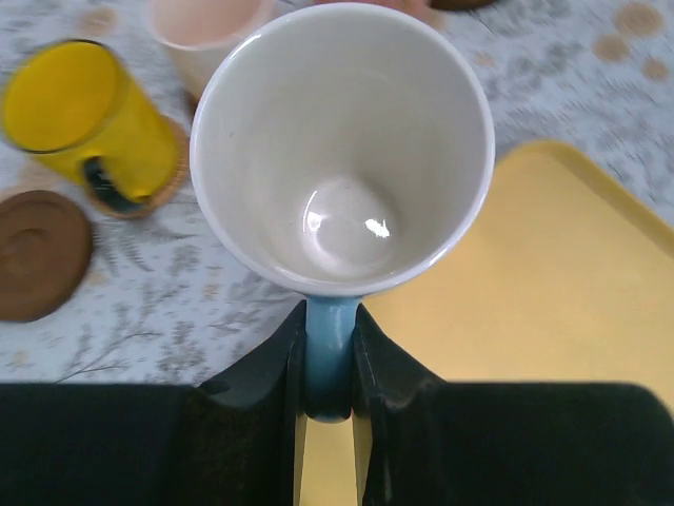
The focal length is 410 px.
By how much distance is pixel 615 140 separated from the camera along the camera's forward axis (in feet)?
1.03

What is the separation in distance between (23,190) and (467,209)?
0.40 metres

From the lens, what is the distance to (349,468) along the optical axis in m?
0.26

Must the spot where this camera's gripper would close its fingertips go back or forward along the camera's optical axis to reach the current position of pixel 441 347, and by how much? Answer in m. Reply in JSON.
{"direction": "forward", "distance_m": 0.125}

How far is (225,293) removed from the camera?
303 mm

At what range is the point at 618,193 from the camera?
0.29 meters

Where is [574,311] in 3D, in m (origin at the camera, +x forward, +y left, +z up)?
(0.273, -0.158, -0.035)

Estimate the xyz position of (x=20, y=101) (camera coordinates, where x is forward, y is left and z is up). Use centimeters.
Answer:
(27.5, 21.7, 10.7)

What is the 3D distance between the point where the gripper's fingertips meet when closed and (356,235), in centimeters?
3.7

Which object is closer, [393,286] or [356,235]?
[393,286]

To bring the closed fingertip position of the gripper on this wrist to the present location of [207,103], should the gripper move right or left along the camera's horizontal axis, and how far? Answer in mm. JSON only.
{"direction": "left", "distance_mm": 32}

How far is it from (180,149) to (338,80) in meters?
0.25

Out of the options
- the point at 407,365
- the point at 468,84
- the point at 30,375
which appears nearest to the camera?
the point at 407,365

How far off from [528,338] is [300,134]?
0.21 m

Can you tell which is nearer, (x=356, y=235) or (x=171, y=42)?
(x=356, y=235)

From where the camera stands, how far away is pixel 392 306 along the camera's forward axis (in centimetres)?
28.6

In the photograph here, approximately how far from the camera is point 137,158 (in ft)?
0.94

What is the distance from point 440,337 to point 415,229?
5.71 inches

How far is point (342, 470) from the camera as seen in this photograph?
25.5cm

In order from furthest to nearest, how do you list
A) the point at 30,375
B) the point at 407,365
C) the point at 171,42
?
the point at 30,375 → the point at 171,42 → the point at 407,365

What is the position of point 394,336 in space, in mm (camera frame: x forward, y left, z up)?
(279, -38, -53)

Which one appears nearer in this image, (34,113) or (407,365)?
(407,365)

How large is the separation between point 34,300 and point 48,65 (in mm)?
169

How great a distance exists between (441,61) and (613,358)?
24.1 cm

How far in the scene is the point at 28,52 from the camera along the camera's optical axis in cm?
40.4

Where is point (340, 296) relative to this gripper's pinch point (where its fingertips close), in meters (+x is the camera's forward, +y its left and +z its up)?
(-0.050, -0.004, 0.009)

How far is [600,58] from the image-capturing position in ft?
1.11
